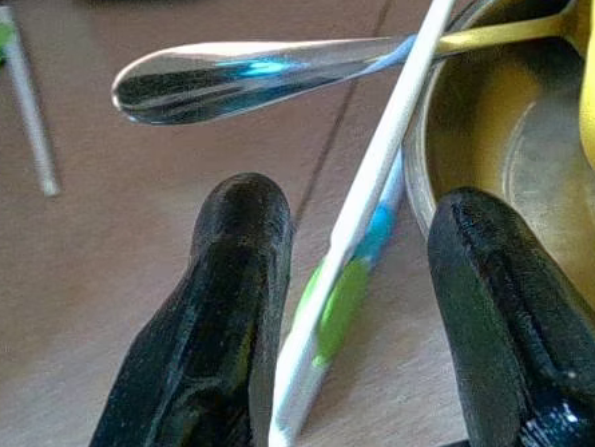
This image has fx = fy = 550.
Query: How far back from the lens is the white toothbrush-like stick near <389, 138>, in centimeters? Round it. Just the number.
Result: 14
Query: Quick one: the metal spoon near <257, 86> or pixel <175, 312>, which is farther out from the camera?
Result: metal spoon near <257, 86>
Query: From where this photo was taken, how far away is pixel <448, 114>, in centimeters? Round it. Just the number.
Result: 15
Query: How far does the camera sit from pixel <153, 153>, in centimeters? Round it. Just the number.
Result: 21
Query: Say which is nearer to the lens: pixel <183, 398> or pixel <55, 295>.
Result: pixel <183, 398>
